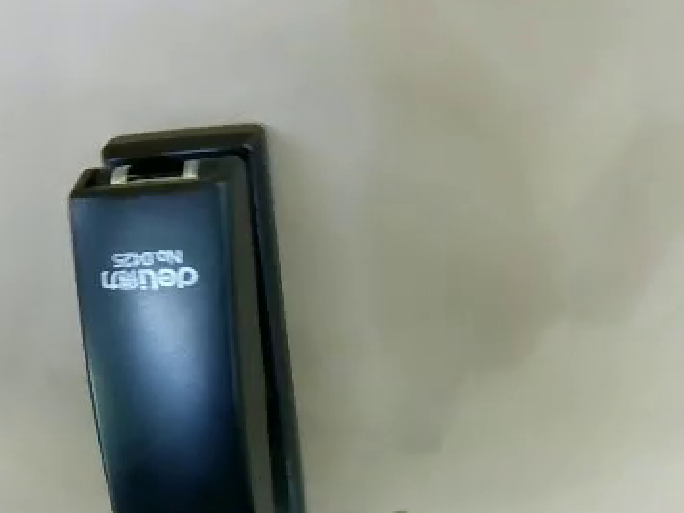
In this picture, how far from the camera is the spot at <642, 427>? From the lens, the spot at <642, 427> is about 16.4 cm away.
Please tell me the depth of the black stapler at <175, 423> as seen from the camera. The distance from the camera to the black stapler at <175, 423> is 11.2 cm.
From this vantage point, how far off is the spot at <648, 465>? The photo places the spot at <648, 465> at a depth of 16.9 cm.
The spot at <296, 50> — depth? From where the picture was taken, the spot at <296, 50> is about 13.0 cm away.
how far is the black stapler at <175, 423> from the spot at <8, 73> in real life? The distance from the spot at <8, 73> to the black stapler at <175, 423> is 8.1 cm.
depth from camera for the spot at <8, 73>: Relative to the camera, the spot at <8, 73> sits at a depth of 13.1 cm.
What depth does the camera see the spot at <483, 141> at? The spot at <483, 141> sits 13.6 cm from the camera.
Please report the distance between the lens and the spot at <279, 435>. Looking through the camera, the spot at <279, 435> is about 15.0 cm away.
